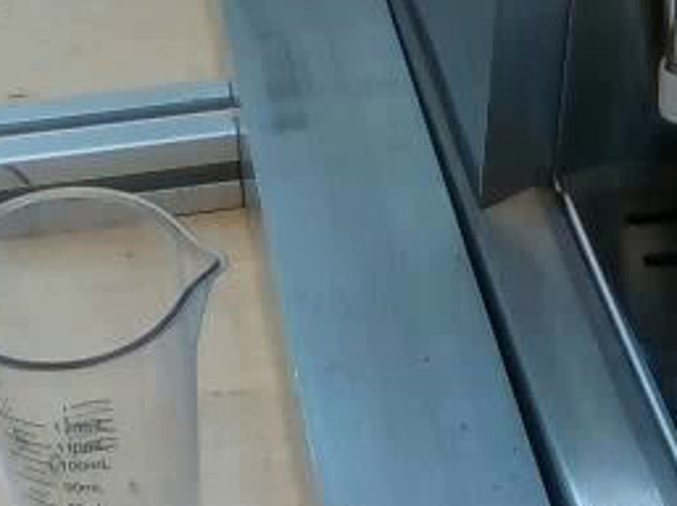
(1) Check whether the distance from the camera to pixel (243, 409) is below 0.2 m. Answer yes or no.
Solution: no
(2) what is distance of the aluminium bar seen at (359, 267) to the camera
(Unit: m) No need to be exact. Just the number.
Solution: 0.41
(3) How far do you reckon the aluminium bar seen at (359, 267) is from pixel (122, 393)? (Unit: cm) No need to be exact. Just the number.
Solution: 11
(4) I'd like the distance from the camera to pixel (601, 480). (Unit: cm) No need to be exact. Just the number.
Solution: 35
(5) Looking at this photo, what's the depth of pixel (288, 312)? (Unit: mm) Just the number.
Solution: 400
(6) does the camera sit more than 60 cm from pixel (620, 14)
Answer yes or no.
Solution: no
